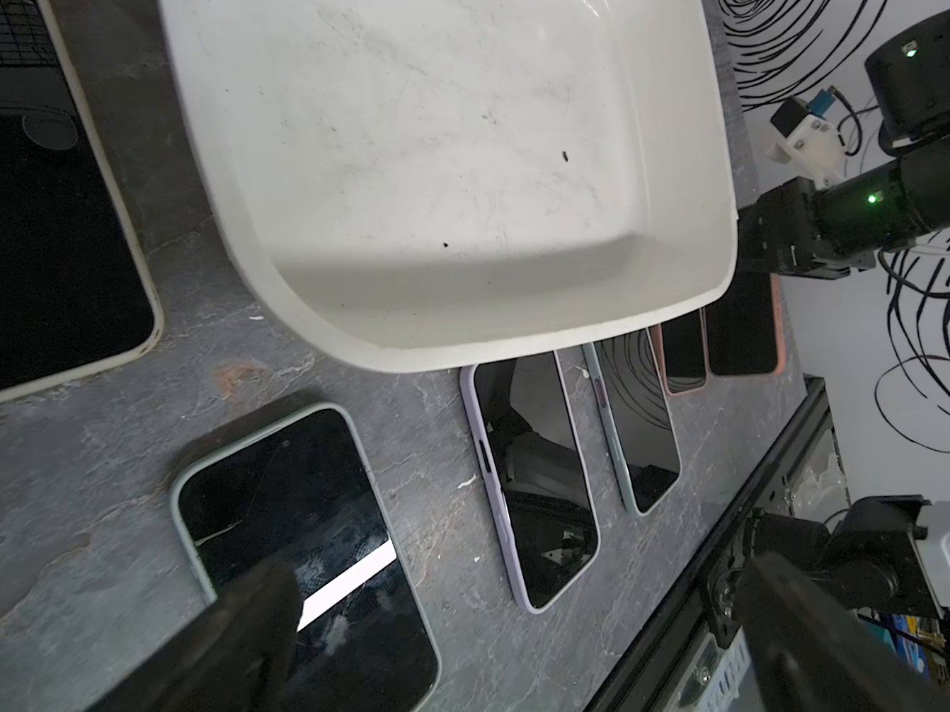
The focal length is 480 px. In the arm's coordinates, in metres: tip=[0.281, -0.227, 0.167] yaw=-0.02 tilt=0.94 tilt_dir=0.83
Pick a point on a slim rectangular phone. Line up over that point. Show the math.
Slim rectangular phone: pixel (283, 495)
Going straight down, the gripper lands at: (286, 484)
Offset right in the image ≈ -0.001 m
Offset up in the image ≈ -0.004 m
Image right, in the arm's axes = (cos(yaw), sin(yaw)) = (cos(-0.02), sin(-0.02)) = (1.000, -0.020)
Image up, in the arm's axes = (-sin(yaw), cos(yaw)) = (0.020, 1.000)
Move = offset right * image right + offset up * image up = -0.001 * (1.000, -0.020) + (-0.004) * (0.020, 1.000) = (-0.001, -0.004) m
New position = tip + move = (0.281, -0.227) + (-0.001, -0.004) = (0.280, -0.231) m
Length of the move = sqrt((-0.001)^2 + (-0.004)^2) = 0.004 m
Lined up before moving (within 0.02 m)? 0.004 < 0.02, so yes
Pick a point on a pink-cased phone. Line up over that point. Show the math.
Pink-cased phone: pixel (495, 495)
Going straight down, the gripper lands at: (286, 484)
Offset right in the image ≈ 0.115 m
Offset up in the image ≈ -0.019 m
Image right, in the arm's axes = (cos(yaw), sin(yaw)) = (cos(-0.02), sin(-0.02)) = (1.000, -0.020)
Image up, in the arm's axes = (-sin(yaw), cos(yaw)) = (0.020, 1.000)
Move = offset right * image right + offset up * image up = 0.115 * (1.000, -0.020) + (-0.019) * (0.020, 1.000) = (0.115, -0.021) m
New position = tip + move = (0.281, -0.227) + (0.115, -0.021) = (0.396, -0.248) m
Length of the move = sqrt(0.115^2 + (-0.021)^2) = 0.117 m
Lined up before moving (within 0.02 m)? 0.117 >= 0.02, so no
